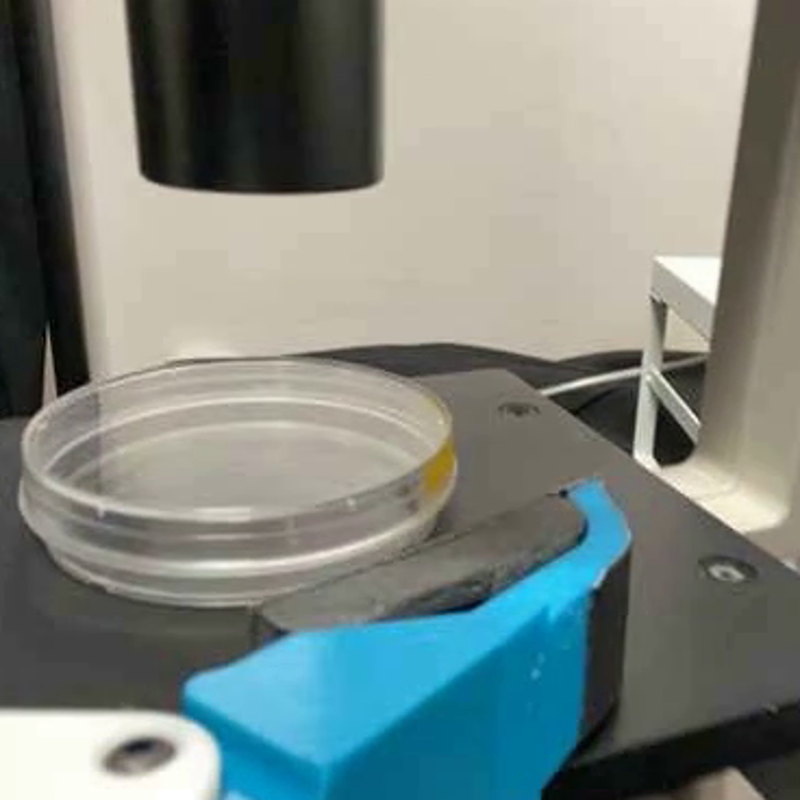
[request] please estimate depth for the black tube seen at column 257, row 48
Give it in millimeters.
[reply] 155mm.
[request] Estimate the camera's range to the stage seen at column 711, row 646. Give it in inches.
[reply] Somewhere near 7.2in.
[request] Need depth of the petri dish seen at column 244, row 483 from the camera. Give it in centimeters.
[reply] Roughly 20.4cm from the viewpoint.
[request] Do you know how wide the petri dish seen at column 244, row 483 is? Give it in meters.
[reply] I'd estimate 0.090m.
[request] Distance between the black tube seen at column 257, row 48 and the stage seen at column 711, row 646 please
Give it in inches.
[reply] Looks like 5.2in.
